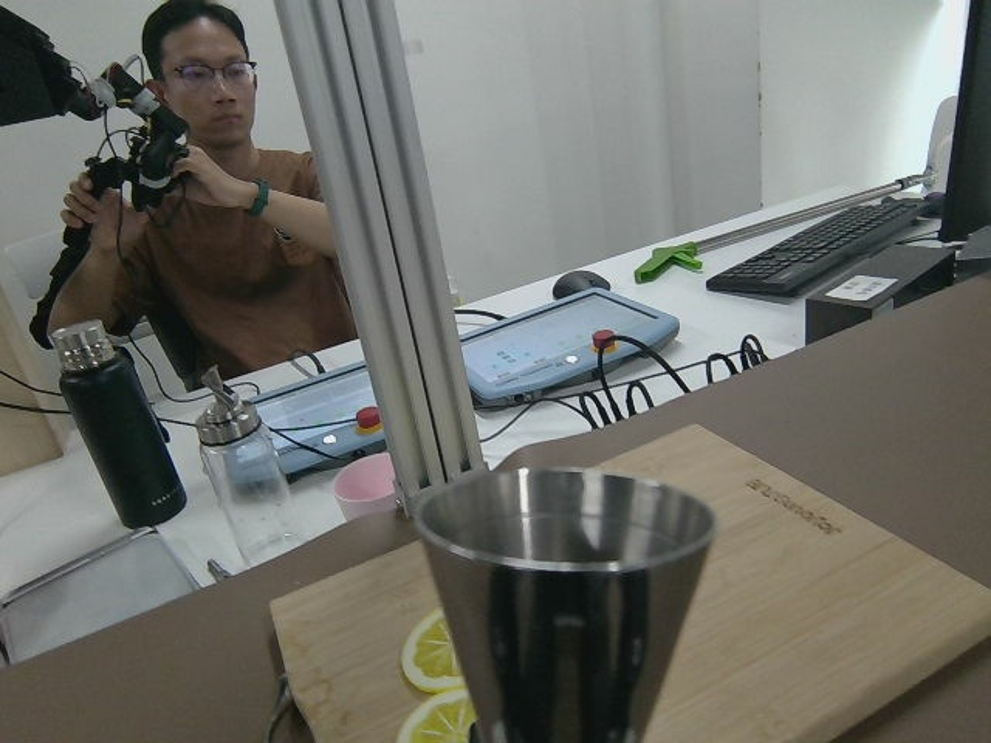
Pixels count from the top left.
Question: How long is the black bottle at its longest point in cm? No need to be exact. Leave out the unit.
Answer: 23

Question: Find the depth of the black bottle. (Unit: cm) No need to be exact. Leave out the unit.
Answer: 72

